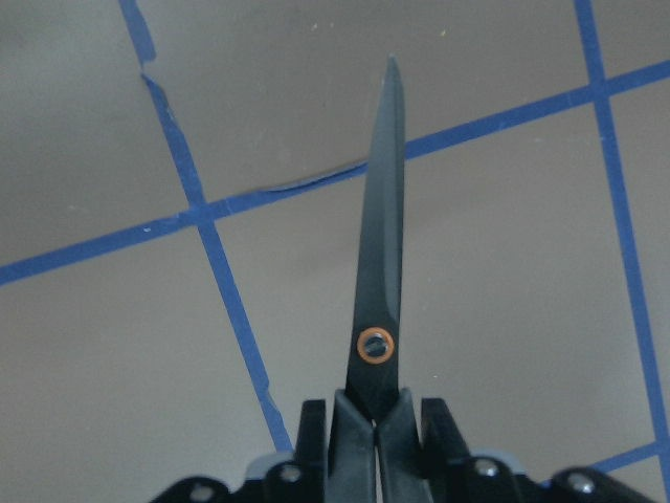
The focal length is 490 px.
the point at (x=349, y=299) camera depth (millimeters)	287
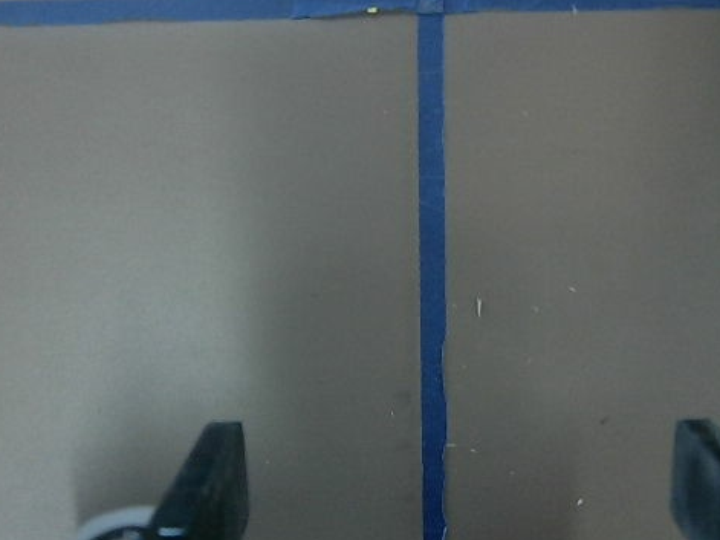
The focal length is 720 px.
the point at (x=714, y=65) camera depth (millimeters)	252
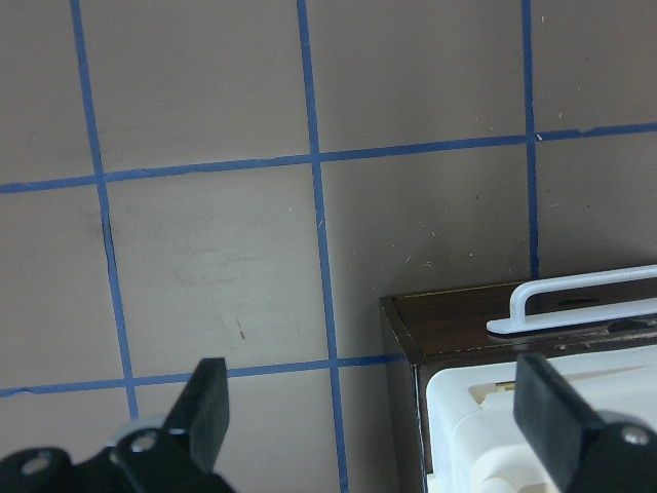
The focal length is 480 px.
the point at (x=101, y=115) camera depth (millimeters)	522
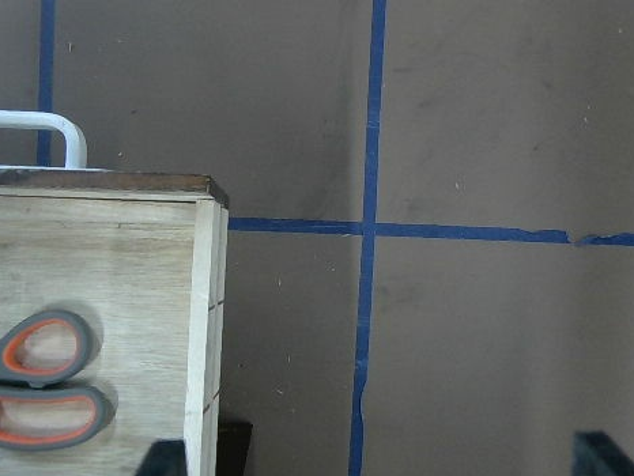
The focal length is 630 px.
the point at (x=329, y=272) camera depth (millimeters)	482
